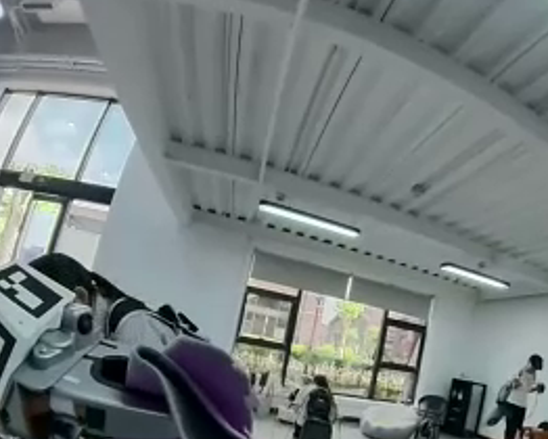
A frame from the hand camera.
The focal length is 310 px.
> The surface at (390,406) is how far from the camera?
164.5 in
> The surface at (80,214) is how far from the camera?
210.9 in
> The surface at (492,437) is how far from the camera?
144.0 in
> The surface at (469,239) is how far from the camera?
139.3 in
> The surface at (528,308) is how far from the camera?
160.2 in
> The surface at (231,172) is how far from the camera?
134.1 in
